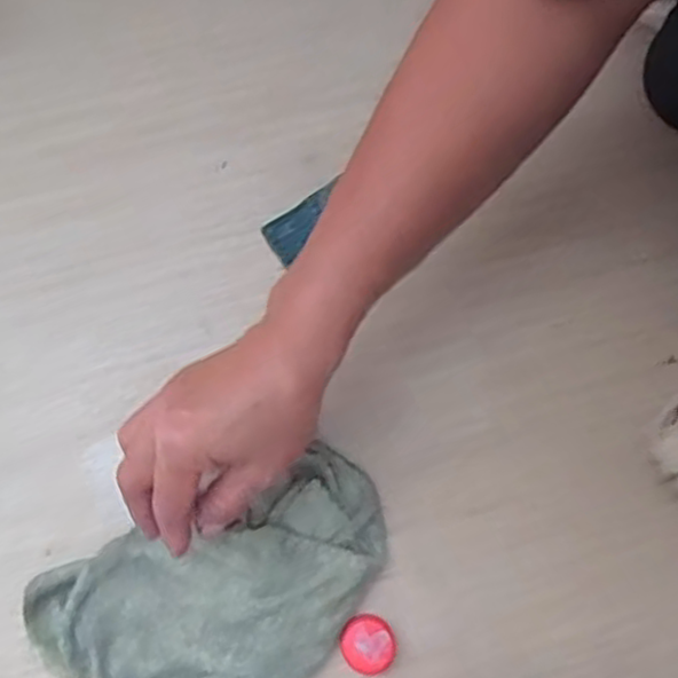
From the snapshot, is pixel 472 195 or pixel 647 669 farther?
pixel 647 669

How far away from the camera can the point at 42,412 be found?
0.470 meters

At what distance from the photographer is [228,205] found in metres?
0.510

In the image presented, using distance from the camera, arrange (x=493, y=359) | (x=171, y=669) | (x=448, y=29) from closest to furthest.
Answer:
(x=448, y=29), (x=171, y=669), (x=493, y=359)

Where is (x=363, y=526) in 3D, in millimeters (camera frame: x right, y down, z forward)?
(13, 105, 453)

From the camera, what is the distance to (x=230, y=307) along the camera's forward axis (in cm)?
49.5

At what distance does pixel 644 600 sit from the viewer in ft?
1.527

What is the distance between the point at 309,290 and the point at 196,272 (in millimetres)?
173

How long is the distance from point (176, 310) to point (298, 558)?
16.9 centimetres

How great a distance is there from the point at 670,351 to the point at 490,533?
0.159 meters

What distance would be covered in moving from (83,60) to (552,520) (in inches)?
16.91

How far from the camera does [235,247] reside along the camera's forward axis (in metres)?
0.503

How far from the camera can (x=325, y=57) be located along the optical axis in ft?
1.785

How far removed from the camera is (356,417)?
1.566 ft

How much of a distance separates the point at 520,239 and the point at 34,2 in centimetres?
38.2

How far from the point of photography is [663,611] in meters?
0.464

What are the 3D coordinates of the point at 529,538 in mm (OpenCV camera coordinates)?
(108, 114, 470)

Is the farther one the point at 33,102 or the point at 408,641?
the point at 33,102

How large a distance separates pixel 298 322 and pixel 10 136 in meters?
0.296

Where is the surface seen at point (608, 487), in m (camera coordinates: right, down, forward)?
(0.157, 0.086, 0.481)

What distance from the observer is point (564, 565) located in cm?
46.7

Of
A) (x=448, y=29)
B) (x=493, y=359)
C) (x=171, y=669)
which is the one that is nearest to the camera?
(x=448, y=29)

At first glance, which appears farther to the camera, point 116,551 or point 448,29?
point 116,551
